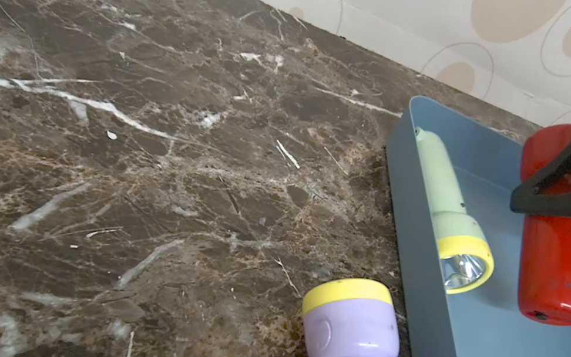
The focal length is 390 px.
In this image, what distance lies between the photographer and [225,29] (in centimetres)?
35.2

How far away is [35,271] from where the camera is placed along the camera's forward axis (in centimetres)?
16.8

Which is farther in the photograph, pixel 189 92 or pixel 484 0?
pixel 484 0

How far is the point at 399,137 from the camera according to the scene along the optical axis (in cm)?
31.7

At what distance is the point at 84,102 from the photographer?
0.784 feet

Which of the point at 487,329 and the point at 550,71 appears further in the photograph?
the point at 550,71

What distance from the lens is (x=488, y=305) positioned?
28.0 cm

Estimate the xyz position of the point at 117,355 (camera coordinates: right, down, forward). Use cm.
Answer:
(-7.3, 7.2, 16.1)

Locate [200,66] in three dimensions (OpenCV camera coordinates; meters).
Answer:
(-0.065, -0.077, 0.308)

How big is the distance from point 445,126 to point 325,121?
10.4 centimetres

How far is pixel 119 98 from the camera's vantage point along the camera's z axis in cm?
25.3

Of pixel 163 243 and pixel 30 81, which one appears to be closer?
pixel 163 243

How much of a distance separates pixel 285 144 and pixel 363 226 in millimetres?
79

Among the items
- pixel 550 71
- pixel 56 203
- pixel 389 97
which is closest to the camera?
pixel 56 203

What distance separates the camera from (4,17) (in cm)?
25.2

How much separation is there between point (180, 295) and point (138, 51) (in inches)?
6.94

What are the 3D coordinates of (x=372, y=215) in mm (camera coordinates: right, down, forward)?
(62, 27, 290)

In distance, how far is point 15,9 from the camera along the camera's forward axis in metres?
0.26

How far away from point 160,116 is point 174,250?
0.09 meters

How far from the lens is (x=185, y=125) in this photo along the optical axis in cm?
26.3

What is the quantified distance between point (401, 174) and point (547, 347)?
6.07 inches

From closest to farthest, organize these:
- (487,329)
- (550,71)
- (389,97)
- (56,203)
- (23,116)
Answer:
(56,203)
(23,116)
(487,329)
(389,97)
(550,71)

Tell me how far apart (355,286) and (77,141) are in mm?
168
